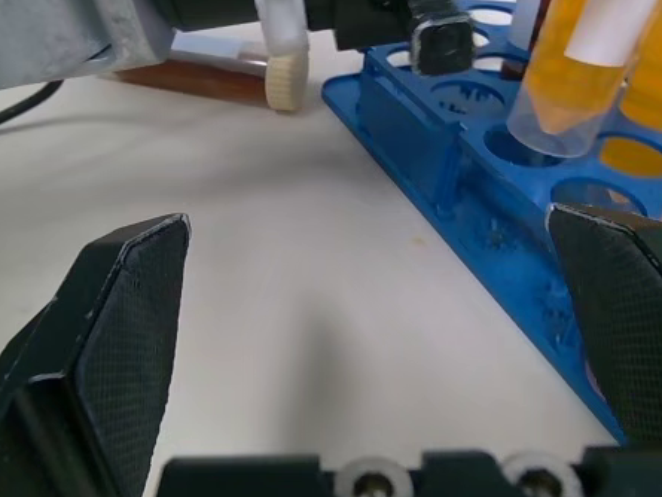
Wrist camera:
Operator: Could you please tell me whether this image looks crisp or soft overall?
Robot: Rather soft and slightly blurry.
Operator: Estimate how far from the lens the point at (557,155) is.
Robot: 19.4 centimeters.
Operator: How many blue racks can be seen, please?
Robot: There is one blue rack.
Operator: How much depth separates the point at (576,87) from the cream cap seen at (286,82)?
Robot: 9.2 centimeters.
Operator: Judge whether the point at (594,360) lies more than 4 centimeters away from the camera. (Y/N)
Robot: Y.
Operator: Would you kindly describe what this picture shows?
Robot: A robot gripper's black jaws are open above a pale surface, with a blue rack holding tubes of orange-yellow contents on the right, and a cream-capped tube with brown contents lying near another gripper-like device at the top.
